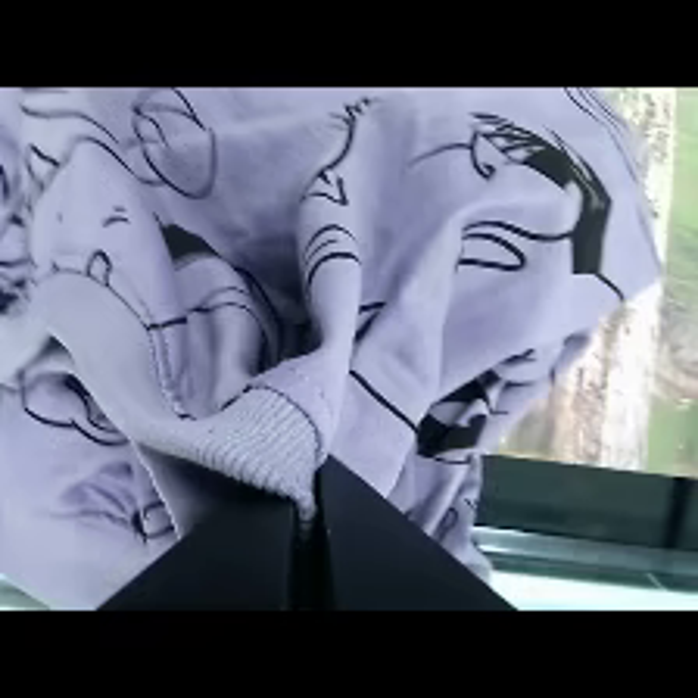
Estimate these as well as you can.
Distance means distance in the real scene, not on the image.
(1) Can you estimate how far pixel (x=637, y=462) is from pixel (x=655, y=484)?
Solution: approximately 1.6 cm
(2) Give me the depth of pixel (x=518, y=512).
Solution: approximately 38.1 cm
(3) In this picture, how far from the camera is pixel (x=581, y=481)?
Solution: approximately 37.7 cm
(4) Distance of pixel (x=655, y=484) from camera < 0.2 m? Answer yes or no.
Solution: no
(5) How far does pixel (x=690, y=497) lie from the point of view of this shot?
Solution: approximately 37.7 cm
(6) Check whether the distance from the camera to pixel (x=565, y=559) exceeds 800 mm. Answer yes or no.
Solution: no
